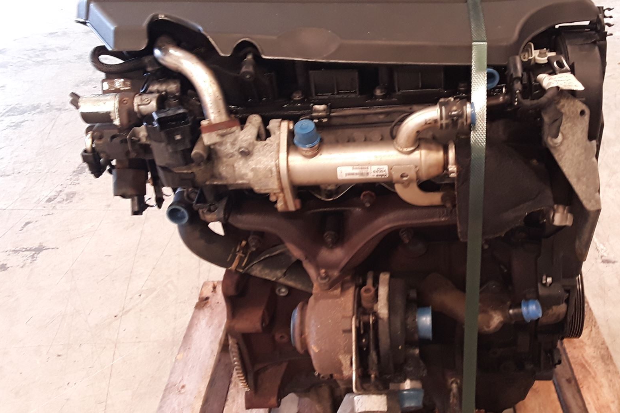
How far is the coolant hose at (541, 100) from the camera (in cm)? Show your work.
Edges: (515, 96), (558, 93)
True span ≈ 5.1 cm
Span in pixels = √((558 − 515)² + (96 − 93)²) = 43 px
Focal length ≈ 660 px
Distance = focal length × true span ÷ span in pixels = 660 × 5.1 ÷ 43 = 78.3 cm
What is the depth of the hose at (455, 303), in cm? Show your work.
Edges: (419, 290), (507, 319)
True span ≈ 12.3 cm
Span in pixels = √((507 − 419)² + (319 − 290)²) = 93 px
Distance = focal length × true span ÷ span in pixels = 660 × 12.3 ÷ 93 = 87.3 cm
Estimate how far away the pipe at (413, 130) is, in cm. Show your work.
Edges: (438, 105), (395, 148)
True span ≈ 6.7 cm
Span in pixels = √((438 − 395)² + (148 − 105)²) = 61 px
Distance = focal length × true span ÷ span in pixels = 660 × 6.7 ÷ 61 = 72.5 cm
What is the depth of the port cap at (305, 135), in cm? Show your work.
Edges: (307, 119), (307, 148)
True span ≈ 3.3 cm
Span in pixels = 148 − 119 = 29 px
Distance = focal length × true span ÷ span in pixels = 660 × 3.3 ÷ 29 = 75.1 cm
